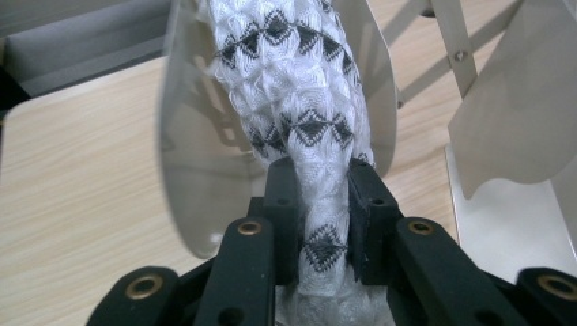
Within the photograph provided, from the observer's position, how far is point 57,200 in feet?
0.899

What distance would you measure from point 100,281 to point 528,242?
341 millimetres

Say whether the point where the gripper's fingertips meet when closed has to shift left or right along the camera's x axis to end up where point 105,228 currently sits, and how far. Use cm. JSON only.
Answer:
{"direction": "left", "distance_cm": 17.0}

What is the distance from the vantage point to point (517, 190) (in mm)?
253

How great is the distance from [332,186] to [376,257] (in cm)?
2.3

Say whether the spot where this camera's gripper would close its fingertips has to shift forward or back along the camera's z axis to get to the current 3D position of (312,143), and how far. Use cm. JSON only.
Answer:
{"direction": "back", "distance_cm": 2.3}

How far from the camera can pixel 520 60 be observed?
17.5 cm

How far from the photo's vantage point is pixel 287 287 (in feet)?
0.272

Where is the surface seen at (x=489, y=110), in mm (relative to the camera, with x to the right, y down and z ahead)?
(138, -36, 202)

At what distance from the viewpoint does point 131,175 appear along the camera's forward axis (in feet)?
0.928

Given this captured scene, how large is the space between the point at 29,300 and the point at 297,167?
27.1cm

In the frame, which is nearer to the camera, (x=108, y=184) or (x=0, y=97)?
(x=108, y=184)

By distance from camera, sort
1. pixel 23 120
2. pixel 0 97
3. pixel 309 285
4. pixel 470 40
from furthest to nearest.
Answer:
pixel 0 97
pixel 23 120
pixel 470 40
pixel 309 285

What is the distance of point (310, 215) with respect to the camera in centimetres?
8.5

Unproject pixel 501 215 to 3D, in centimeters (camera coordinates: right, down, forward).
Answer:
(17.6, 4.3, 24.3)

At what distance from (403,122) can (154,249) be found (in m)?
0.261

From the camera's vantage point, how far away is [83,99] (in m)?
0.340

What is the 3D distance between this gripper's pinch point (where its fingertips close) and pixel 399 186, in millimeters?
174

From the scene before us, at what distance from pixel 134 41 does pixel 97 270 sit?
142.2cm

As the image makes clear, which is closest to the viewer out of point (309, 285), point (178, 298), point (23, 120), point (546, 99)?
point (178, 298)

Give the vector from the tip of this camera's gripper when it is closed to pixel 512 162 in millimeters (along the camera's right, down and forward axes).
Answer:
(125, -8, 63)

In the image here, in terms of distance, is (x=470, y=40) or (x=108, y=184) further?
(x=108, y=184)

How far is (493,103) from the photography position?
19.8 cm

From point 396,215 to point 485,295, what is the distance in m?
0.027

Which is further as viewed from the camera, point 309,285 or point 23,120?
point 23,120

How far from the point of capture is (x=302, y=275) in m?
0.081

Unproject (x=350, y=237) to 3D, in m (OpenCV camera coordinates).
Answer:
(0.018, 0.022, 0.086)
